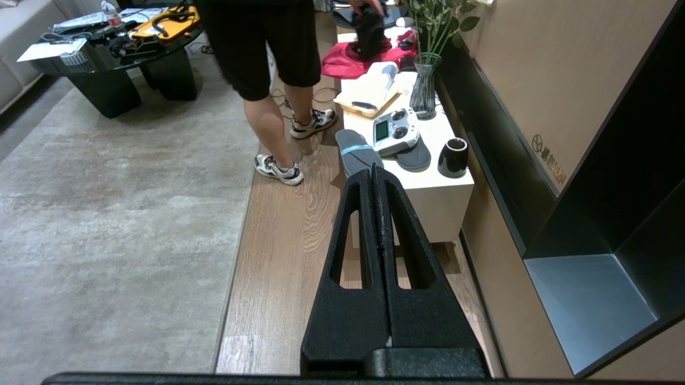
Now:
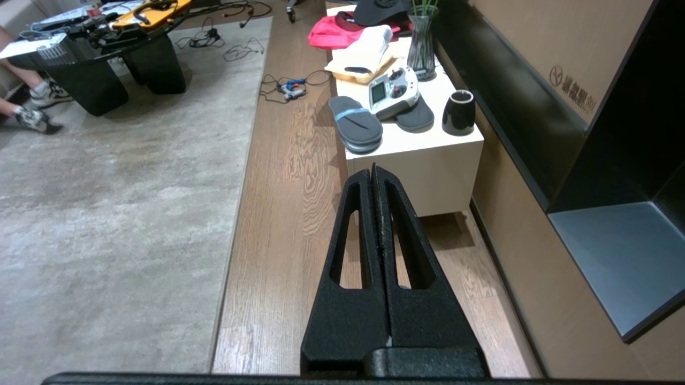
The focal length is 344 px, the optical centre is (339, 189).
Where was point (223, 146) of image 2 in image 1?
[232, 158]
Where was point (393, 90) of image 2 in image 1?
[395, 130]
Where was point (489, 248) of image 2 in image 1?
[473, 277]
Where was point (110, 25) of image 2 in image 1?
[129, 35]
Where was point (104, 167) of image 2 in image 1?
[117, 171]
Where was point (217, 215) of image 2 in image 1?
[223, 226]
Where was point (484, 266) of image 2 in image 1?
[467, 293]
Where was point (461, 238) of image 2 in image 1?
[448, 265]
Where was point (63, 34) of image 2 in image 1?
[83, 39]
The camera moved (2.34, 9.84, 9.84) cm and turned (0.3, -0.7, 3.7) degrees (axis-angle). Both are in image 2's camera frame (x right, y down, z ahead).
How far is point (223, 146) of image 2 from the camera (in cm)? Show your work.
Match in image 1: (232, 158)
Lens distortion: small
Corrected for the turn = (232, 158) rotated by (-0.3, 0.7, -3.7) degrees = (235, 167)
Disparity in y = 167 - 146 = 21 px
Pixels from centre = 167 - 189 = -22 px
Depth = (focal length × move down - pixels from centre × move ahead) / disparity = (344 × 9.84 - (-22) × 9.84) / 21 = (3384.96 - (-216.48)) / 21 = 3601.44 / 21 = 171.5 cm
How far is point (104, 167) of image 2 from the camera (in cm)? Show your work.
Match in image 1: (117, 171)
Lens distortion: small
Corrected for the turn = (117, 171) rotated by (-0.3, 0.7, -3.7) degrees = (122, 187)
Disparity in y = 187 - 167 = 20 px
Pixels from centre = 187 - 189 = -2 px
Depth = (focal length × move down - pixels from centre × move ahead) / disparity = (344 × 9.84 - (-2) × 9.84) / 20 = (3384.96 - (-19.68)) / 20 = 3404.64 / 20 = 170.2 cm
